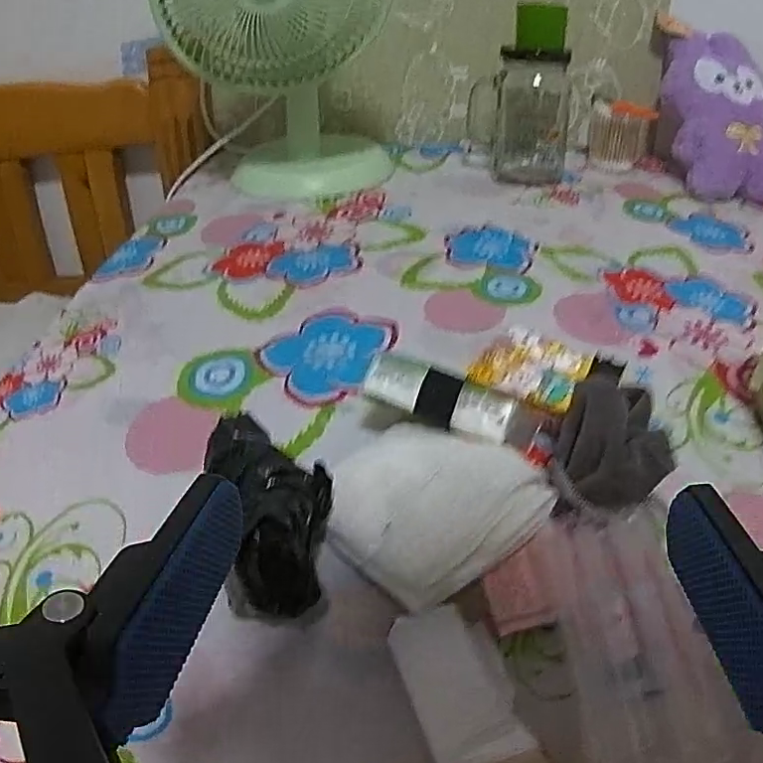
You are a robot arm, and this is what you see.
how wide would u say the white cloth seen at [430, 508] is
Something like 3.0 in.
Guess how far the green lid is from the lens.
Its depth is about 21.4 in.
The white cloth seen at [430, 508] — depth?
8.7 in or so.
